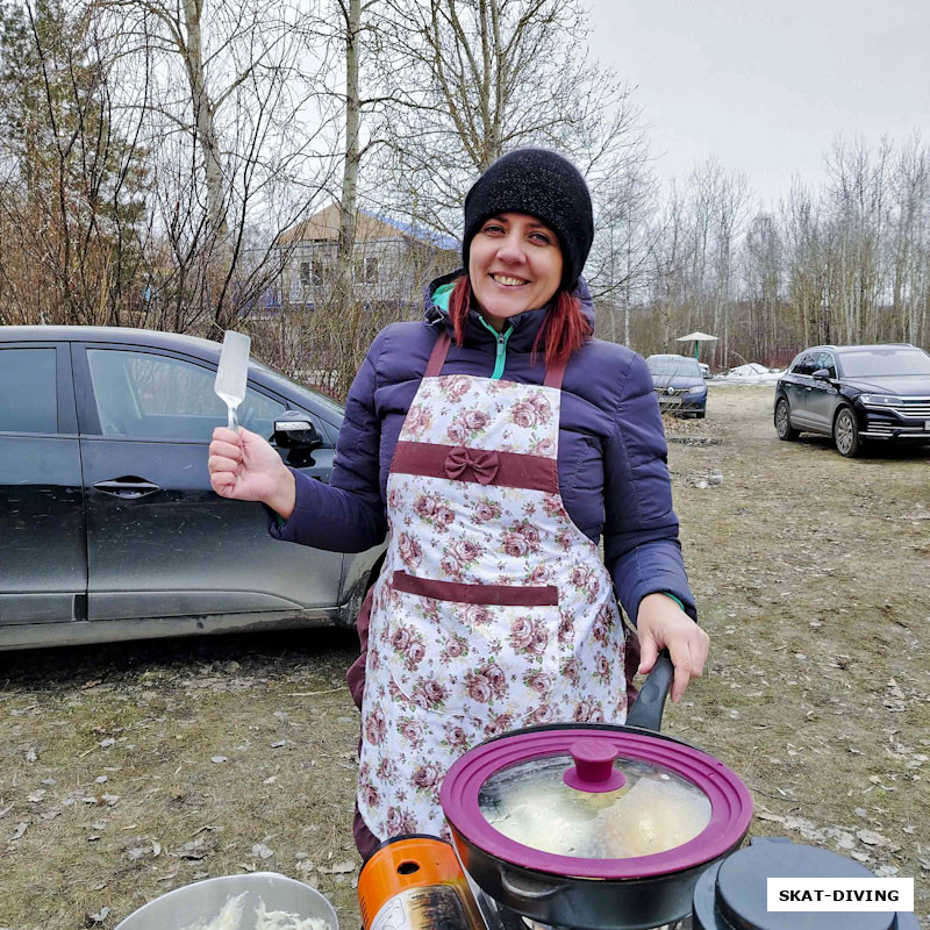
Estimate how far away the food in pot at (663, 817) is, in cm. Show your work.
Edge pixels: (603, 816), (710, 816)
Actual size: about 12.5 cm
Size in the image = 710 - 603 = 107 px
Focal length: about 790 px
Depth = focal length * actual size / size in the image = 790 * 12.5 / 107 = 92.3 cm
